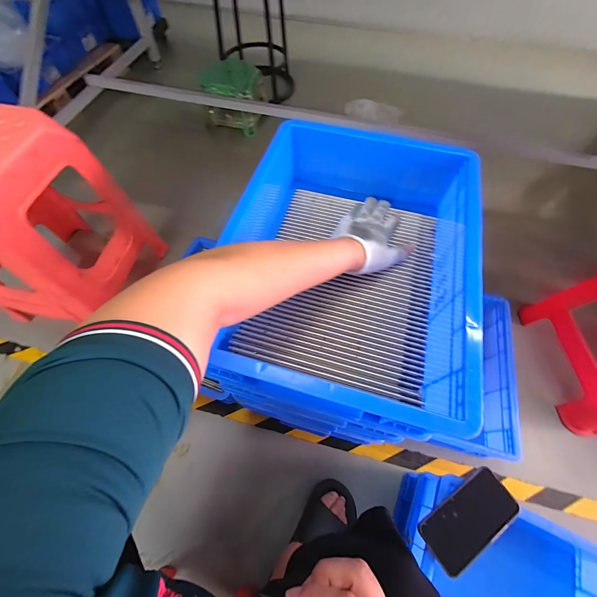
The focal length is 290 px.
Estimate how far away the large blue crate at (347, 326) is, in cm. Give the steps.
Edge pixels: (343, 128), (343, 437)
Physical size ≈ 44.0 cm
Apparent size = 437 - 128 = 309 px
Distance = focal length * physical size / apparent size = 290 * 44.0 / 309 = 41.3 cm
